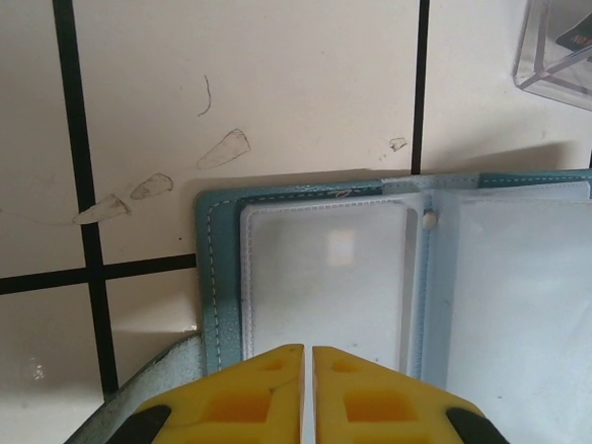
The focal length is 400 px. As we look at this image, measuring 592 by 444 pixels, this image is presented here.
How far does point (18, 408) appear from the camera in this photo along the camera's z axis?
101mm

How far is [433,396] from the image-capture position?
0.220 feet

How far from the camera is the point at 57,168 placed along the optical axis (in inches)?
3.68

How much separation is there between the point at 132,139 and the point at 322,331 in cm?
7.8

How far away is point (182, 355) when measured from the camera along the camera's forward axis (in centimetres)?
11.4

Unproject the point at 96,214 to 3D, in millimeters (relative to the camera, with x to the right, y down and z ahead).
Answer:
(-49, -2, 99)

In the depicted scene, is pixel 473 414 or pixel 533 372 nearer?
pixel 473 414

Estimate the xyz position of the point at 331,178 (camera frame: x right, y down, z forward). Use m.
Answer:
(0.011, -0.013, 0.123)

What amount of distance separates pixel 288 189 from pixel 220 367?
0.055 metres

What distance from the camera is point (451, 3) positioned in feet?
0.419

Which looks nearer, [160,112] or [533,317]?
[160,112]

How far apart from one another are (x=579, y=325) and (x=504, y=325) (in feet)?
0.086

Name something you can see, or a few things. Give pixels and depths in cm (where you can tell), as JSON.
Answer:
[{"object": "clear tray", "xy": [548, 74]}, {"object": "card holder", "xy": [528, 306], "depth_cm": 12.6}, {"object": "pale whitish rectangle", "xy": [325, 272], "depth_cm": 12.2}]

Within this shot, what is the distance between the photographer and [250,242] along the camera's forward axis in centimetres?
11.1

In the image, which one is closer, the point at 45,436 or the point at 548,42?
the point at 45,436

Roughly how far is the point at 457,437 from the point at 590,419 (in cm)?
12.2

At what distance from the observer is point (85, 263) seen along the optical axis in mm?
100

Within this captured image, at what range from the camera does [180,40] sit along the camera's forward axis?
3.87 inches
